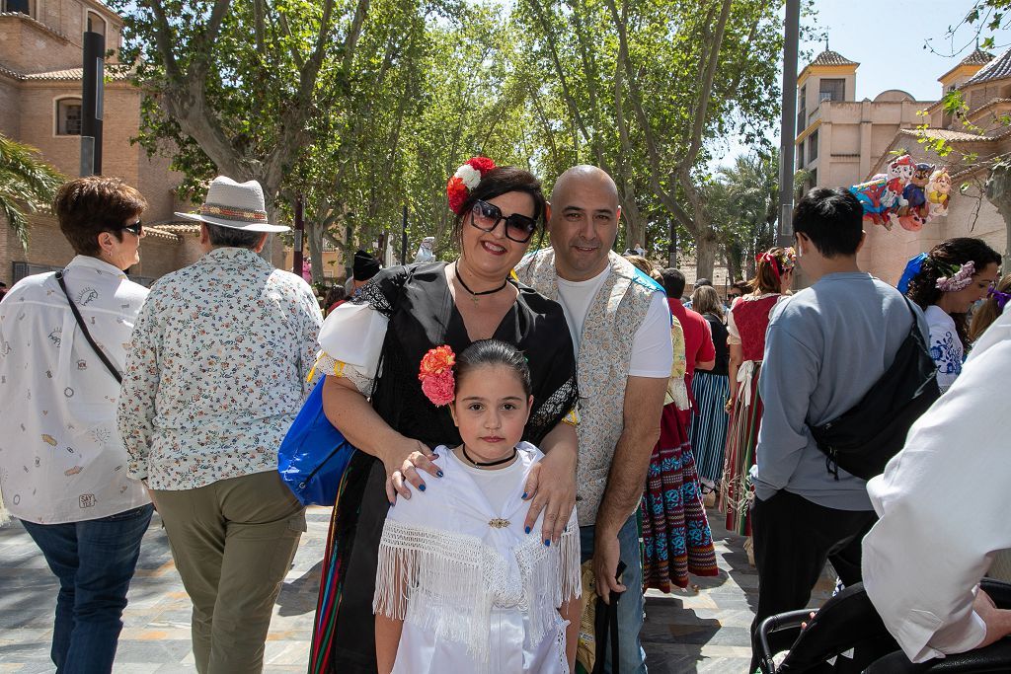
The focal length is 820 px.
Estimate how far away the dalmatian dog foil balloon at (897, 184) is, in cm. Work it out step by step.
Edge pixels: (904, 154), (892, 206)
Actual size ≈ 29.1 cm
Size in the image = √((904 − 892)² + (206 − 154)²) = 53 px
Depth = focal length × actual size ÷ size in the image = 820 × 29.1 ÷ 53 = 450.2 cm
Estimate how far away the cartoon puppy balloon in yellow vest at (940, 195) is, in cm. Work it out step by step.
Edge pixels: (941, 168), (933, 217)
Actual size ≈ 27.5 cm
Size in the image = √((941 − 933)² + (217 − 168)²) = 50 px
Depth = focal length × actual size ÷ size in the image = 820 × 27.5 ÷ 50 = 451.0 cm
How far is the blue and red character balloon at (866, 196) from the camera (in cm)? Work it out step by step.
Edge pixels: (878, 173), (878, 225)
Actual size ≈ 28.6 cm
Size in the image = 225 − 173 = 52 px
Depth = focal length × actual size ÷ size in the image = 820 × 28.6 ÷ 52 = 451.0 cm
